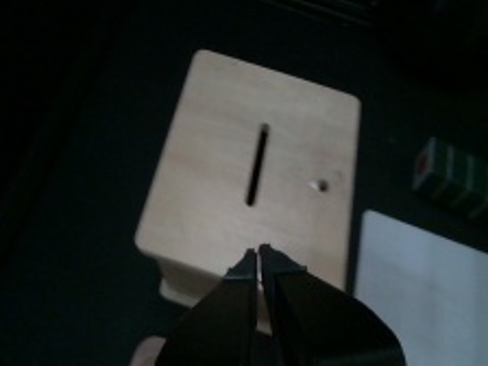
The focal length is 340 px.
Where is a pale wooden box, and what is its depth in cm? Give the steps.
Position in the image: (197, 221)
Edges: (159, 166), (346, 223)
Size in the image = √((346 - 159)² + (223 - 166)²) = 195 px
True size ≈ 14.6 cm
Distance from the camera = focal length × true size / size in the image = 340 × 14.6 / 195 = 25.5 cm
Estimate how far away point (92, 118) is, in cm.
38.4
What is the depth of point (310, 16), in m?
0.46
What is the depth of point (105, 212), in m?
0.35
